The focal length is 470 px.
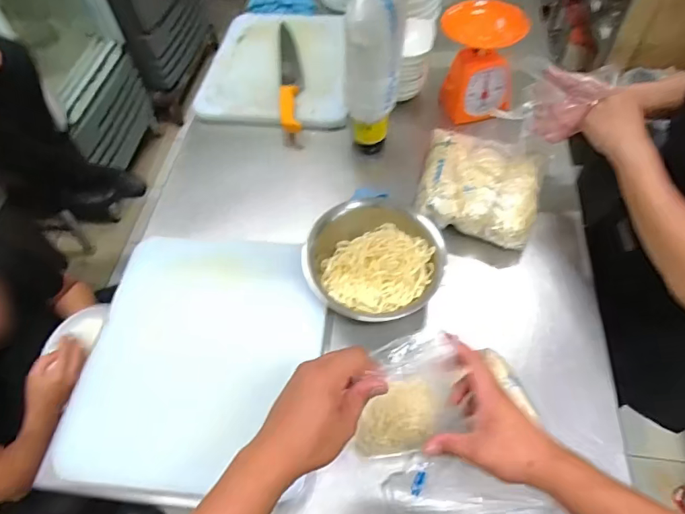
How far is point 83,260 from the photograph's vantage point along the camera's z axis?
6.018 ft

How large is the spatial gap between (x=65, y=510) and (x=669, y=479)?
1.731 meters

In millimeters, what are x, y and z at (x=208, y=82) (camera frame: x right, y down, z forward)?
(-303, -394, 1053)

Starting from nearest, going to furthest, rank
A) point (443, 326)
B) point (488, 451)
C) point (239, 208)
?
point (488, 451), point (443, 326), point (239, 208)

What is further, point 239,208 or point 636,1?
point 636,1

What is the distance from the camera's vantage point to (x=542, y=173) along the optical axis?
832 millimetres

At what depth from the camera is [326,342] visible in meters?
0.727

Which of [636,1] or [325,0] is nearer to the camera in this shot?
[325,0]

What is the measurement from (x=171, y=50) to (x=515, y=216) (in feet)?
6.226

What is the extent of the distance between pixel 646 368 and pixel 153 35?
83.09 inches

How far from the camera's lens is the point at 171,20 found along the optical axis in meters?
2.038

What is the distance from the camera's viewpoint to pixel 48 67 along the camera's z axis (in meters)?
1.631

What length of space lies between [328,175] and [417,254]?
0.309 meters

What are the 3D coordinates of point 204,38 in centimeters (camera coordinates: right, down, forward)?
(-65.9, -104.1, 222.6)

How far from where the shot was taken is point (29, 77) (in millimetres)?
1204

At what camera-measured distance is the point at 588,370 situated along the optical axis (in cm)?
68.3

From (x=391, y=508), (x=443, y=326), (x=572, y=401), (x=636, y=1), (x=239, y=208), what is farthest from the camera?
(x=636, y=1)

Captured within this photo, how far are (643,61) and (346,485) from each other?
155.9cm

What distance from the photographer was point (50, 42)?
160.7 centimetres

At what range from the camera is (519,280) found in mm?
794

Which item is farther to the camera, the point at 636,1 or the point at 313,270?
the point at 636,1

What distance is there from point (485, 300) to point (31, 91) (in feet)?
4.089

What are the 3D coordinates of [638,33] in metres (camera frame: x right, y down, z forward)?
(0.918, -0.691, 1.446)
